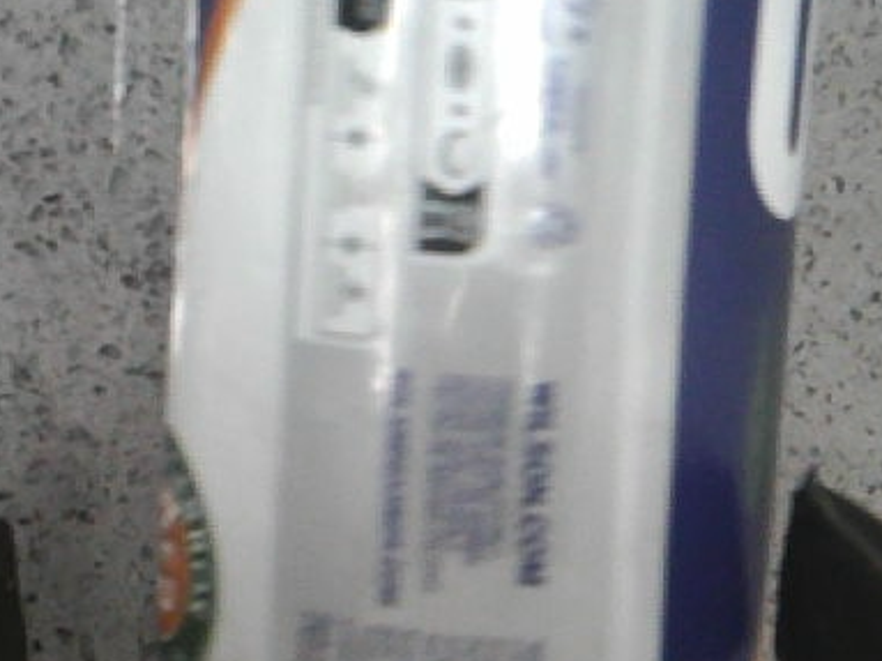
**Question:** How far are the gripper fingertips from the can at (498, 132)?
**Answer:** 5.6 cm

